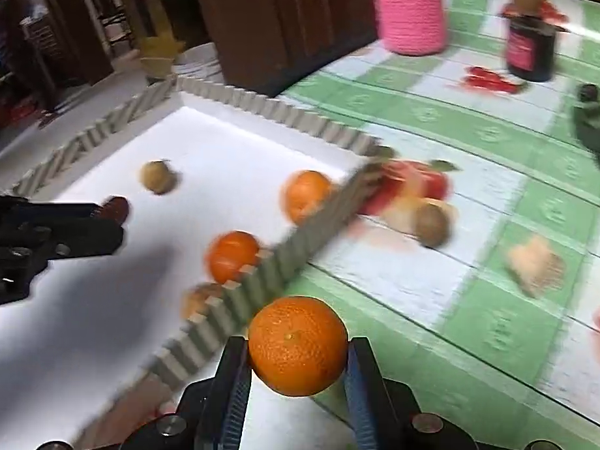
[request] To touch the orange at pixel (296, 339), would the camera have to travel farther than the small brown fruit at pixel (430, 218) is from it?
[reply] no
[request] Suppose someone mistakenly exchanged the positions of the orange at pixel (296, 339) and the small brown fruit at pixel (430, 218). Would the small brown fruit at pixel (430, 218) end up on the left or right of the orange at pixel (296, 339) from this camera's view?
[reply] left
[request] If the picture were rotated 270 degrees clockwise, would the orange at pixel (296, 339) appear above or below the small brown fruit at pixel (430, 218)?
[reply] below
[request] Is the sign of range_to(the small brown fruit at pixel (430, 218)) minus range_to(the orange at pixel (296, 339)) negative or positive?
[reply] positive
